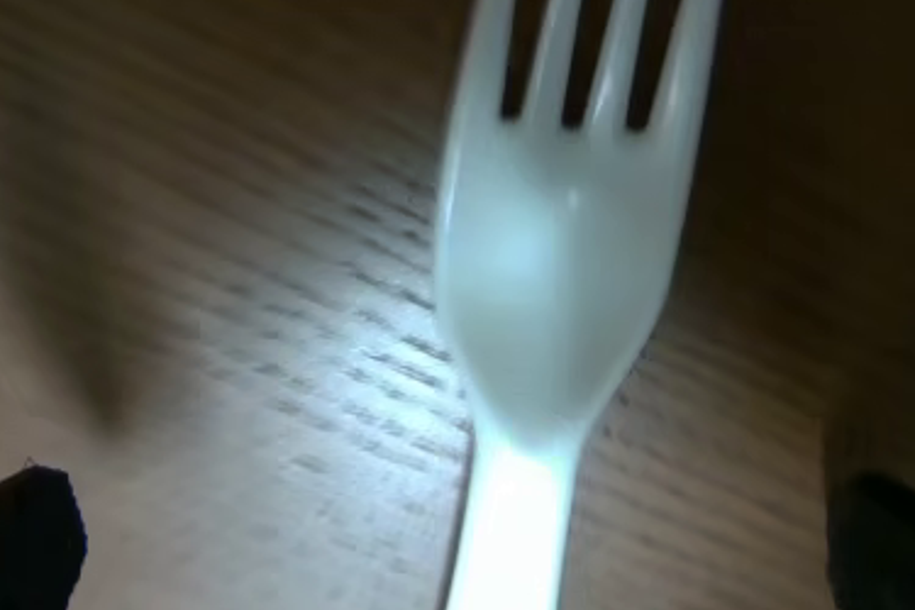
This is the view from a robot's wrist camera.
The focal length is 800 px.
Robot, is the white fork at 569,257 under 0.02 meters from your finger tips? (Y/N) N
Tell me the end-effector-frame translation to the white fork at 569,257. 0.015 meters right, 0.031 meters up, 0.008 meters forward
